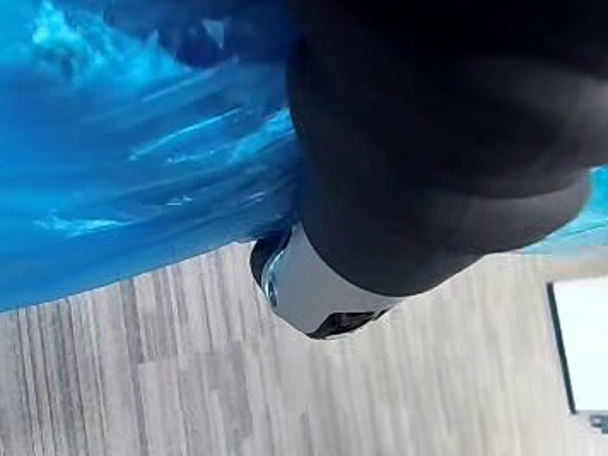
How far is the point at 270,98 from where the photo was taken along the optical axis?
9.7cm

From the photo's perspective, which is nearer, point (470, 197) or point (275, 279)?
point (470, 197)

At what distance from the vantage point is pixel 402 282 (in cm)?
13.5

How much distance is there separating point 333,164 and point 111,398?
0.771 meters

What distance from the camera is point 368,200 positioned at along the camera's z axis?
8.8 centimetres

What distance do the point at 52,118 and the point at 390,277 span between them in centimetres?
8.1

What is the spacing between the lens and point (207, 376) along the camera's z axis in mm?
895

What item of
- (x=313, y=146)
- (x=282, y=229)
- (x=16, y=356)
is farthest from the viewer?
(x=16, y=356)

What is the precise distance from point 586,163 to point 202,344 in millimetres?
879

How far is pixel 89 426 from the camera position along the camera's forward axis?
72.6 cm

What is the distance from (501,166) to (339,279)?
0.250ft

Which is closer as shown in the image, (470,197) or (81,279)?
(470,197)

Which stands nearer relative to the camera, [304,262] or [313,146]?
[313,146]

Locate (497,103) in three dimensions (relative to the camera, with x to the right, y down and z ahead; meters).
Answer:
(0.023, -0.015, 0.060)

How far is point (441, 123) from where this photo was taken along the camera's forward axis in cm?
6.5

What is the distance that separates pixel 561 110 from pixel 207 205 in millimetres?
75

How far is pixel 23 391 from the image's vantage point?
0.667 meters

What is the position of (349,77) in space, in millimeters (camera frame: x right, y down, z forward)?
(6, -20, 68)

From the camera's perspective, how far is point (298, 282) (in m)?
0.159

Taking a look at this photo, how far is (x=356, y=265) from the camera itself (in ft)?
0.402

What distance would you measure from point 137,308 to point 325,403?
1.683 ft

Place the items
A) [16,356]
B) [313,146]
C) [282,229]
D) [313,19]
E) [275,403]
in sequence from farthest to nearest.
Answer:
[275,403] > [16,356] > [282,229] > [313,146] > [313,19]

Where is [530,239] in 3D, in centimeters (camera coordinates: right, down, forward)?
(5.2, 0.3, 11.8)
